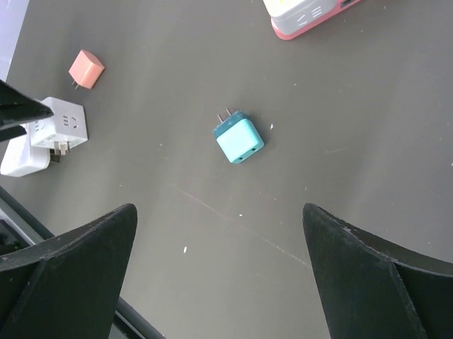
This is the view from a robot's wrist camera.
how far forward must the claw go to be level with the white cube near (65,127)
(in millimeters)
237

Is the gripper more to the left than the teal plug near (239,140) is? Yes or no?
Yes

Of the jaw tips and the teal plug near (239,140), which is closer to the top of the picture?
The teal plug near (239,140)

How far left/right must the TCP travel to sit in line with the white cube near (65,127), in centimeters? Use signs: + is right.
-23.7

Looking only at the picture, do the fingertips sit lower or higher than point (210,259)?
Higher

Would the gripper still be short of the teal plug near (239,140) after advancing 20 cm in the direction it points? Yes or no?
No

